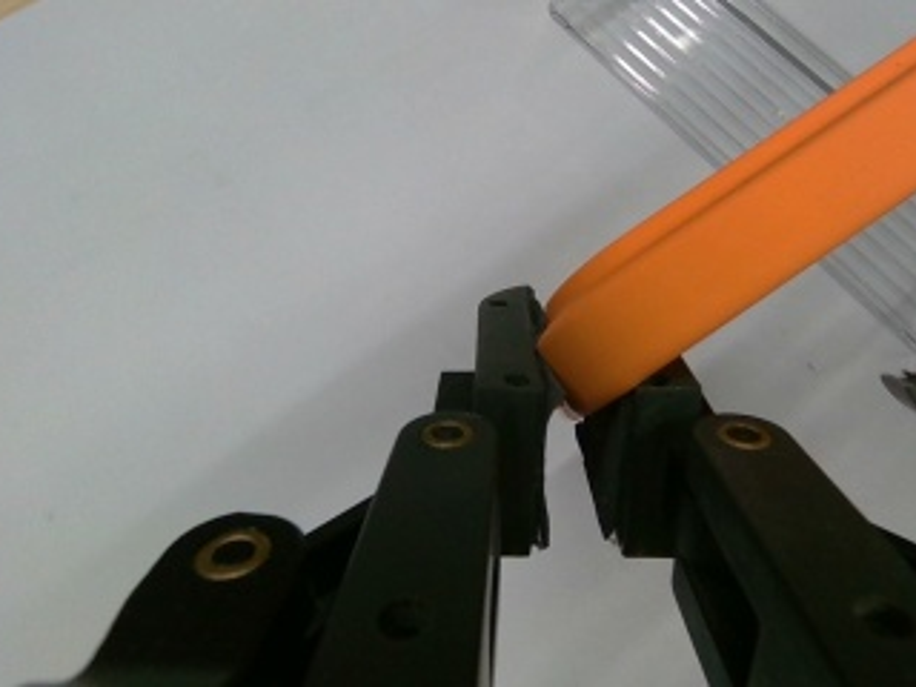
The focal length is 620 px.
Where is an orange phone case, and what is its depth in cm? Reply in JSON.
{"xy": [805, 187], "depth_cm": 8.4}
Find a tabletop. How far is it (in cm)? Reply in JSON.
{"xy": [201, 259], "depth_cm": 27.0}
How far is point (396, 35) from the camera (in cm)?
31.1
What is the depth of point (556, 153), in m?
0.295
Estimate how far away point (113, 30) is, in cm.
30.4
